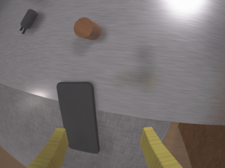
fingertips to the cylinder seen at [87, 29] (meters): 0.136
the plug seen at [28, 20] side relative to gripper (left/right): left
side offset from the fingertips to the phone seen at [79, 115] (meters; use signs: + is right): -0.044
